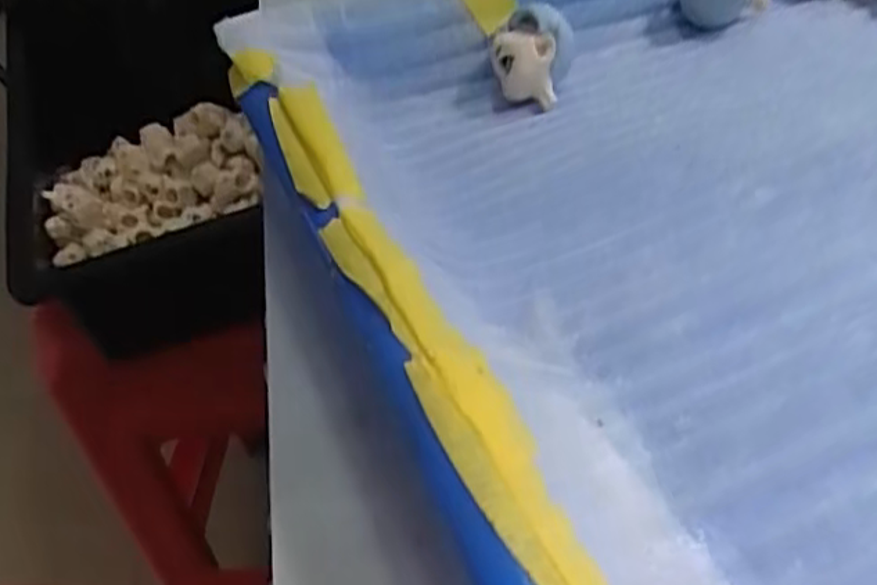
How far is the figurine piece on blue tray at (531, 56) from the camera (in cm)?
24.0
